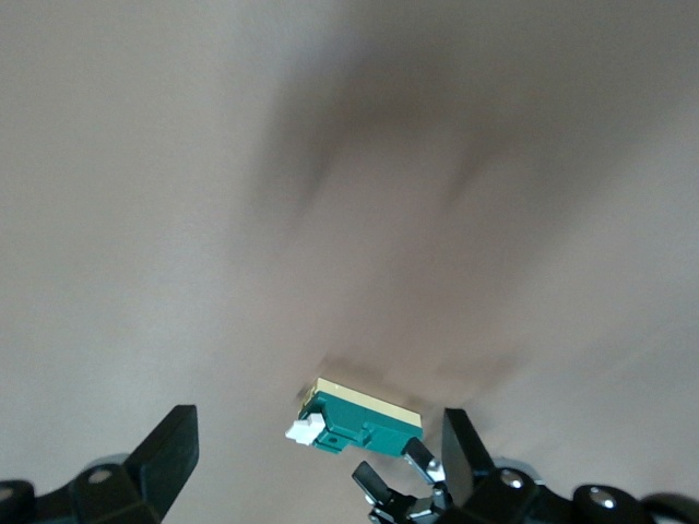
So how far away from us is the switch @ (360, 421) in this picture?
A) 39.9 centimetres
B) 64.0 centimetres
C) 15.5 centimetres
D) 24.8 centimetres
A
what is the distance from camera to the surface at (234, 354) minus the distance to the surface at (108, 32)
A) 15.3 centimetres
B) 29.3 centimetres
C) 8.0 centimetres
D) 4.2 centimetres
A
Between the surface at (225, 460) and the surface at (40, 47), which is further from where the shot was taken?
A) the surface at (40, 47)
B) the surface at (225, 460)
B
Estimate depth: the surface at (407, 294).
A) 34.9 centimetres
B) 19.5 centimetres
A
